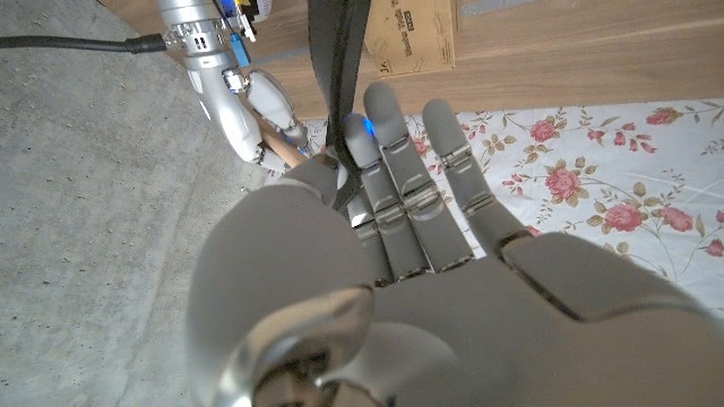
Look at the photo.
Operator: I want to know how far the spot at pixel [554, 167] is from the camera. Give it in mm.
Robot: 529
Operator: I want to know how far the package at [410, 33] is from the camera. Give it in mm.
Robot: 395
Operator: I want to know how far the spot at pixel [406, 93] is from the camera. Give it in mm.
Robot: 627
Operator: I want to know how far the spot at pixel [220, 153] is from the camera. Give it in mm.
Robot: 873
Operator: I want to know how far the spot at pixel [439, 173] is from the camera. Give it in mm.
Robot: 642
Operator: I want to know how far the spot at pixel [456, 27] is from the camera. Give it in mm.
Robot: 410
